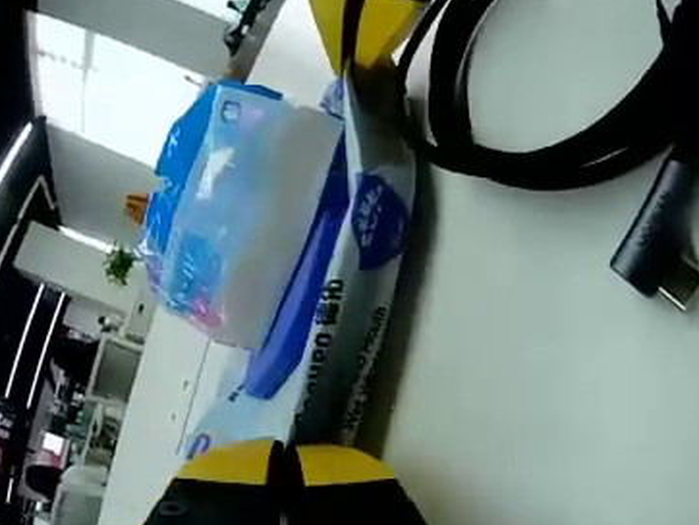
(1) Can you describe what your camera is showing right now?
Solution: A blue and white wipes package and a plastic-wrapped pack lie on a white surface beside a coiled black cable, with yellow and black gripper tips at the edge and an office-like room behind.
(2) If you measured from the camera, would pixel <524, 278> or the white table seen at <611, 456> be closer? Answer in a sentence.
Solution: The white table seen at <611, 456> is closer.
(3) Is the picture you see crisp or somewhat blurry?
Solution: Somewhat blurry
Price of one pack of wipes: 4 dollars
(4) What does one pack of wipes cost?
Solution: 4 dollars
